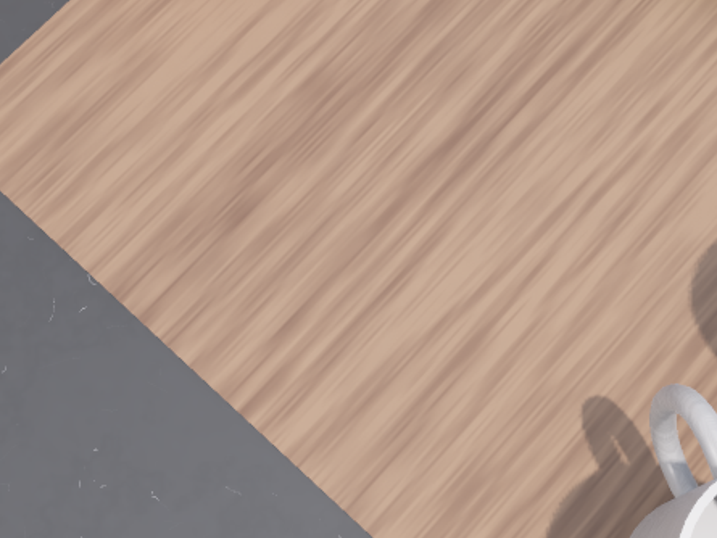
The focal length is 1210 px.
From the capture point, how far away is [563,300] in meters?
0.505

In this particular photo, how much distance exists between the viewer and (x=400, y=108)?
0.534 meters

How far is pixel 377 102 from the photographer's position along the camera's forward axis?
53.5 centimetres

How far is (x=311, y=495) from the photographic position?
19.23 inches

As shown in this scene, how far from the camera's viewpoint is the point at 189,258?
1.701 feet

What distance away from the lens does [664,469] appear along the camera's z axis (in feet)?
1.497
